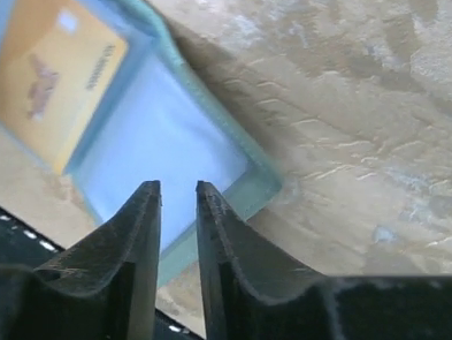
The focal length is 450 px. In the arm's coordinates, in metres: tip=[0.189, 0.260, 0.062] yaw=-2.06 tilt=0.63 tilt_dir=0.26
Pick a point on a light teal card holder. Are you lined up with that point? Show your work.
Light teal card holder: pixel (160, 127)
Spot straight below the gripper: (204, 161)
Offset right in the image ≈ -0.022 m
Offset up in the image ≈ 0.007 m
Image right, in the arm's axes = (cos(yaw), sin(yaw)) = (cos(-2.06), sin(-2.06)) = (-0.470, -0.883)
Image up, in the arm's axes = (-sin(yaw), cos(yaw)) = (0.883, -0.470)
Move = offset right * image right + offset up * image up = -0.022 * (-0.470, -0.883) + 0.007 * (0.883, -0.470) = (0.017, 0.016) m
New position = tip + move = (0.189, 0.260) + (0.017, 0.016) = (0.206, 0.276) m
Length of the move = sqrt(0.017^2 + 0.016^2) = 0.023 m
Lined up (within 0.02 m)? 0.023 >= 0.02, so no
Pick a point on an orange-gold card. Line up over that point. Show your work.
Orange-gold card: pixel (60, 55)
Spot straight below the gripper: (204, 161)
Offset right in the image ≈ -0.070 m
Offset up in the image ≈ 0.030 m
Image right, in the arm's axes = (cos(yaw), sin(yaw)) = (cos(-2.06), sin(-2.06)) = (-0.470, -0.883)
Image up, in the arm's axes = (-sin(yaw), cos(yaw)) = (0.883, -0.470)
Move = offset right * image right + offset up * image up = -0.070 * (-0.470, -0.883) + 0.030 * (0.883, -0.470) = (0.059, 0.048) m
New position = tip + move = (0.189, 0.260) + (0.059, 0.048) = (0.248, 0.308) m
Length of the move = sqrt(0.059^2 + 0.048^2) = 0.076 m
Lined up to begin with (within 0.02 m)? 0.076 >= 0.02, so no
